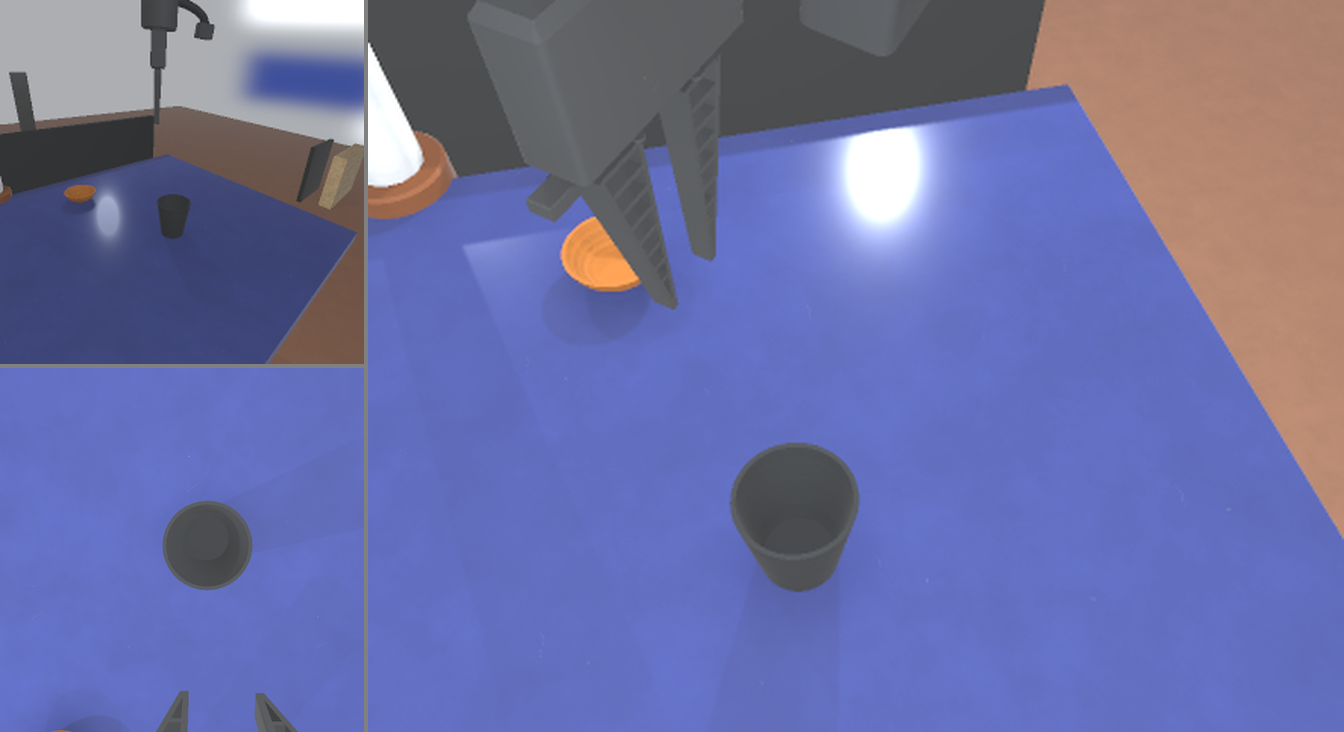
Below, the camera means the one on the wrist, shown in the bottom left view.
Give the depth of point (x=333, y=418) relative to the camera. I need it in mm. 377 mm
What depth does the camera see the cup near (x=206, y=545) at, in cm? 39.4 cm
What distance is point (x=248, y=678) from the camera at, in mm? 413 mm
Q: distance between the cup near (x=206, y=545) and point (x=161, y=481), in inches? 3.1 in
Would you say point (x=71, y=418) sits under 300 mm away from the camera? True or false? False
